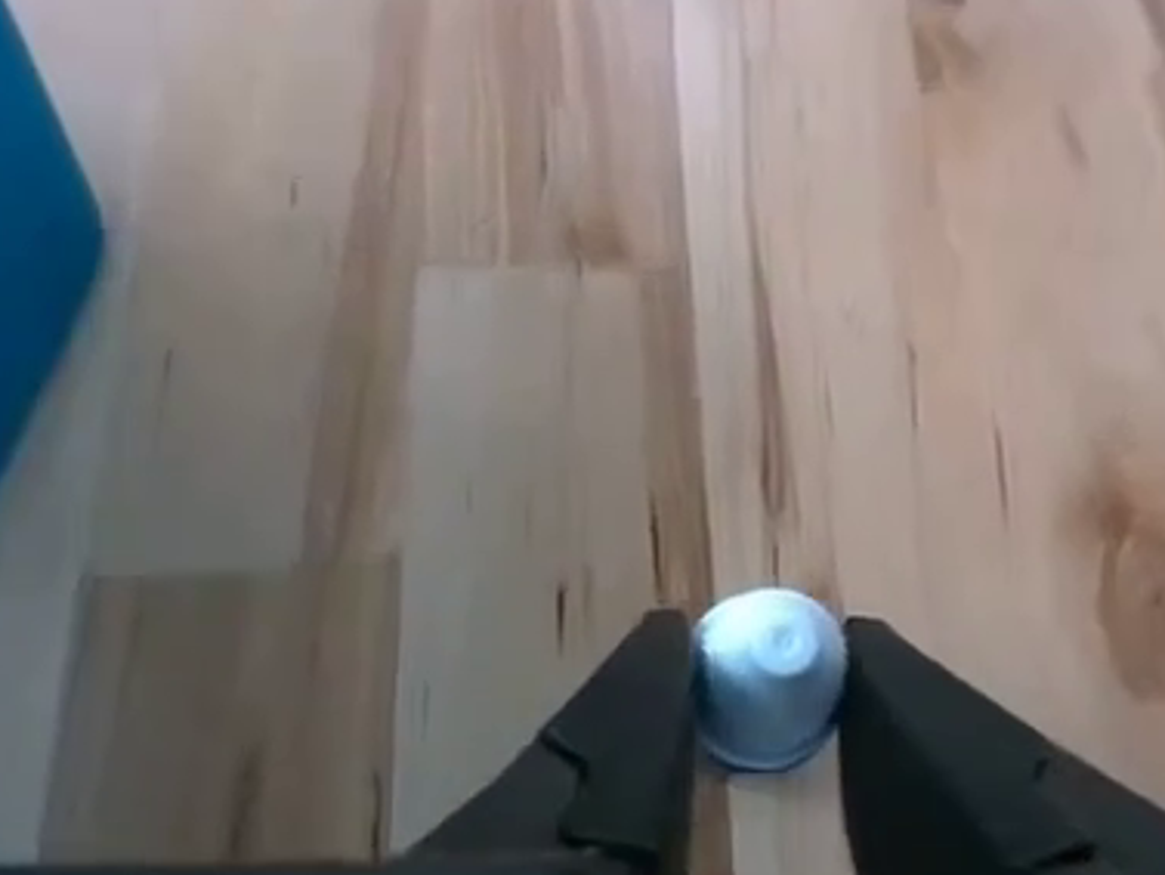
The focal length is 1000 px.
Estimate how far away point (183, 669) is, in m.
0.134
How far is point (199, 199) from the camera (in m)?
0.162
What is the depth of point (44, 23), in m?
0.173
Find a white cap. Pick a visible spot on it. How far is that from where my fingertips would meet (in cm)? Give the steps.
Where the fingertips would meet: pixel (789, 673), depth: about 11.0 cm
White cap: pixel (767, 632), depth: about 9.7 cm
Ahead = object depth - fingertip depth = 9.7 - 11.0 = -1.3 cm
Right of the fingertips: about -0.3 cm
Down from the fingertips: about -0.6 cm
Total distance = sqrt(ahead^2 + right^2 + down^2) = sqrt((-1.3)^2 + (-0.3)^2 + (-0.6)^2) = 1.5 cm
